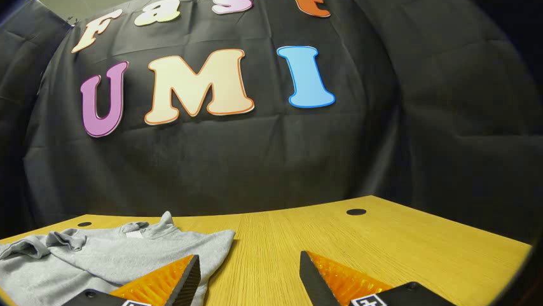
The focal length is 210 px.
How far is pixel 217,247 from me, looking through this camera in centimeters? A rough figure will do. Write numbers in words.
Thirty-three centimetres
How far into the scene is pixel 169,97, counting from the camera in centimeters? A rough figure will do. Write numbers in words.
Sixty-three centimetres
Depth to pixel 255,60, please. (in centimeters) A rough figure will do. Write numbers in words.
Sixty-seven centimetres
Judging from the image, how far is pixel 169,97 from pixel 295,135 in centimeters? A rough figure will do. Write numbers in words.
Forty-six centimetres
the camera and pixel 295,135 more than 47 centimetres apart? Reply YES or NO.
YES
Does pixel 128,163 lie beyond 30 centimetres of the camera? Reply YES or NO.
YES
